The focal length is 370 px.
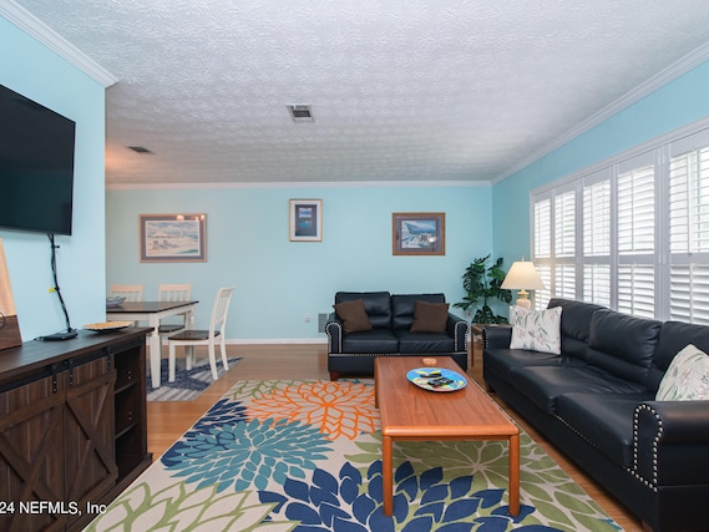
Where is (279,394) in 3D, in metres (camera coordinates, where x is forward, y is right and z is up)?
(3.58, -0.71, -1.24)

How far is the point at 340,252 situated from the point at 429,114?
2954 mm

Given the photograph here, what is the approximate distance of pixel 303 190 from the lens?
577 centimetres

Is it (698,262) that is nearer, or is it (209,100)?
(698,262)

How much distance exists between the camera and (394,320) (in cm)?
479

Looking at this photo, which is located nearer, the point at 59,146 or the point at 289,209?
the point at 59,146

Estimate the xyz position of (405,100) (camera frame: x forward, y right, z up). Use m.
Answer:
(2.92, 0.41, 1.32)

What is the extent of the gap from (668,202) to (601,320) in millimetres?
973

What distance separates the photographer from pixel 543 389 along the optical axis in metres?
2.39

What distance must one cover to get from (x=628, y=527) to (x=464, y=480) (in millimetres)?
783

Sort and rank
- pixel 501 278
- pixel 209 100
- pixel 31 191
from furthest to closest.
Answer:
pixel 501 278 > pixel 209 100 > pixel 31 191

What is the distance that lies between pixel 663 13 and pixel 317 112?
2338mm

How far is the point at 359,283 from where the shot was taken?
228 inches

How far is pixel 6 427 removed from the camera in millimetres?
1443

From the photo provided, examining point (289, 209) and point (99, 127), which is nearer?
point (99, 127)

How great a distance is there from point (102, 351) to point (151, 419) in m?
1.35

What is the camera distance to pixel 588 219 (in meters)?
3.44

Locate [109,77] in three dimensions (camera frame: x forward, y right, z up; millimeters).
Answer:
(2578, -1669, 1284)

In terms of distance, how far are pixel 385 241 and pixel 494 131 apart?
8.26ft

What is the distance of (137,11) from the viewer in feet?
6.36

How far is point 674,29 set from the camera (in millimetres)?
2000

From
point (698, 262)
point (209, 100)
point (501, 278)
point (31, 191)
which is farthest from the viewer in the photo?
point (501, 278)

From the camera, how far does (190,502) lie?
196 cm
